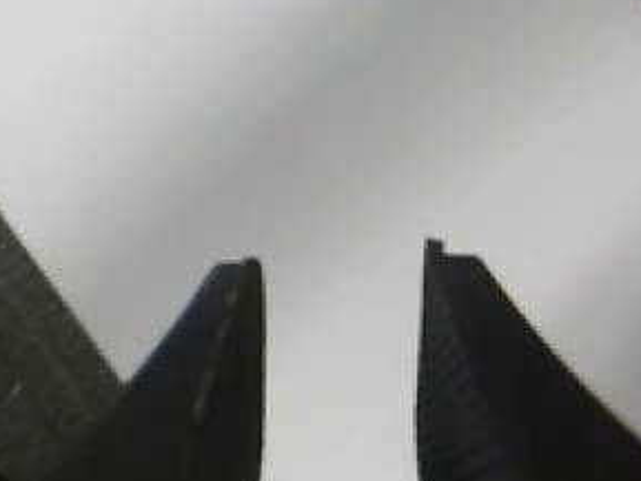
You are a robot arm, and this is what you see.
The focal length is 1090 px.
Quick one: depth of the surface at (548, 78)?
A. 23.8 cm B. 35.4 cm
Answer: A
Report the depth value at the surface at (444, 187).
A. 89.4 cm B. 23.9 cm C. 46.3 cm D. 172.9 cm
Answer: B
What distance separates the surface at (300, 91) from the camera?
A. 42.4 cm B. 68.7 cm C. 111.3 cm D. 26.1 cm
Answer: D
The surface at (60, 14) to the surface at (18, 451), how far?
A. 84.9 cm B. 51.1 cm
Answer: A
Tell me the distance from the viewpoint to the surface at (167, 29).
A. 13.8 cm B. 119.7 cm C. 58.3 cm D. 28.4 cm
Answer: D
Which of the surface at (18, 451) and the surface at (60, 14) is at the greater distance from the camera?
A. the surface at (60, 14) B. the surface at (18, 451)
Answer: B
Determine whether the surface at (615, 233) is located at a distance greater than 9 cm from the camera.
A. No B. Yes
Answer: B
